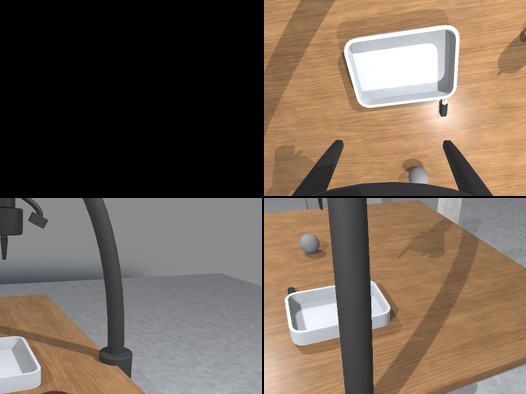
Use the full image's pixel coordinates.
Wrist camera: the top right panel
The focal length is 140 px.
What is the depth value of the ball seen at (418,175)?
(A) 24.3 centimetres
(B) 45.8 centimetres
B
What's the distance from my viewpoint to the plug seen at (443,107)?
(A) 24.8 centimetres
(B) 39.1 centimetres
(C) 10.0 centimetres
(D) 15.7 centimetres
B
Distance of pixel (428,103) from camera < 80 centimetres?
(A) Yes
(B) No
A
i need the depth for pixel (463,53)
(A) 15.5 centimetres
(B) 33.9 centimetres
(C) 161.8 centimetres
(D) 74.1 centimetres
B
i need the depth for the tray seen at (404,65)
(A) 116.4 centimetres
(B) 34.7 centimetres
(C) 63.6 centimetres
B
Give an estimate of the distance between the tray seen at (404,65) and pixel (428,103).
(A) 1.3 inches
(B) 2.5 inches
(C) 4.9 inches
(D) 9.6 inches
C
